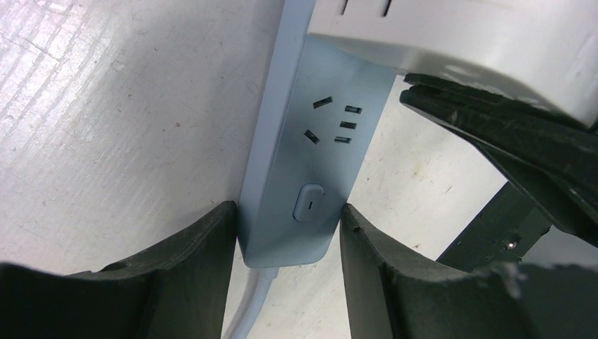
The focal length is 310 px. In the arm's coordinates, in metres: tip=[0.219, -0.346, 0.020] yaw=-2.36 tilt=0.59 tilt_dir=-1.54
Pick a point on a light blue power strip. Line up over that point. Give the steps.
Light blue power strip: pixel (310, 176)
Where the gripper would land: (286, 207)
Offset right in the image ≈ 0.003 m
Offset up in the image ≈ 0.025 m
Image right, in the arm's axes = (cos(yaw), sin(yaw)) = (cos(-2.36), sin(-2.36)) = (-0.710, -0.704)
Image up, in the arm's axes = (-sin(yaw), cos(yaw)) = (0.704, -0.710)
Move = offset right × image right + offset up × image up = 0.003 × (-0.710, -0.704) + 0.025 × (0.704, -0.710) = (0.015, -0.020) m
Goal = tip + move = (0.219, -0.346) + (0.015, -0.020) = (0.234, -0.366) m
Distance to move = √(0.015² + (-0.020)²) = 0.025 m
Lined up already (within 0.02 m)? 0.025 ≥ 0.02, so no
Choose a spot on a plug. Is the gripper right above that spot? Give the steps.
Plug: pixel (458, 42)
Where the gripper would land: (286, 207)
Offset right in the image ≈ -0.003 m
Offset up in the image ≈ 0.079 m
Image right, in the arm's axes = (cos(yaw), sin(yaw)) = (cos(-2.36), sin(-2.36)) = (-0.710, -0.704)
Image up, in the arm's axes = (-sin(yaw), cos(yaw)) = (0.704, -0.710)
Move = offset right × image right + offset up × image up = -0.003 × (-0.710, -0.704) + 0.079 × (0.704, -0.710) = (0.058, -0.054) m
Goal = tip + move = (0.219, -0.346) + (0.058, -0.054) = (0.277, -0.400) m
Distance to move = √(0.058² + (-0.054)²) = 0.079 m
Lined up (within 0.02 m)? 0.079 ≥ 0.02, so no
